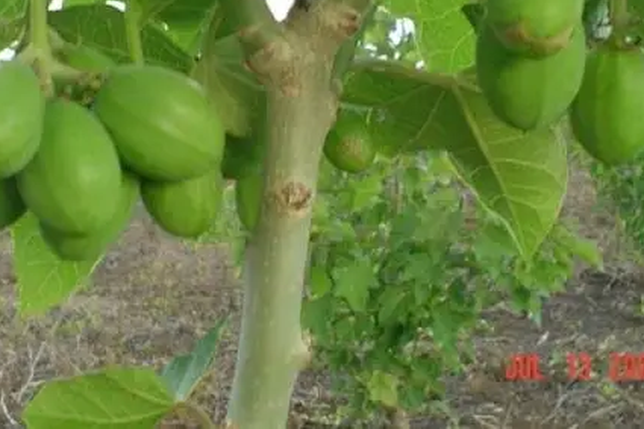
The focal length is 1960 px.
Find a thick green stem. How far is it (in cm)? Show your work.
Location: (281, 253)
Opposite edges: (256, 426), (308, 62)
Size in pixels = sqrt((308 - 256)**2 + (426 - 62)**2) = 368 px
Physical size ~ 8.8 cm
Distance = focal length * physical size / size in pixels = 1960 * 8.8 / 368 = 46.9 cm
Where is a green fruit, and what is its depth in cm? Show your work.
Location: (161, 123)
Opposite edges: (105, 79), (217, 167)
Size in pixels = sqrt((217 - 105)**2 + (167 - 79)**2) = 142 px
Physical size ~ 3.3 cm
Distance = focal length * physical size / size in pixels = 1960 * 3.3 / 142 = 45.5 cm
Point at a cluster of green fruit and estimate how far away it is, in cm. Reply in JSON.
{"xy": [70, 153], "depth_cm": 43.8}
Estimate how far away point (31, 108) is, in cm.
44.5
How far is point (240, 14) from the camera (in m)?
0.460
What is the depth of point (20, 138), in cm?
43.7
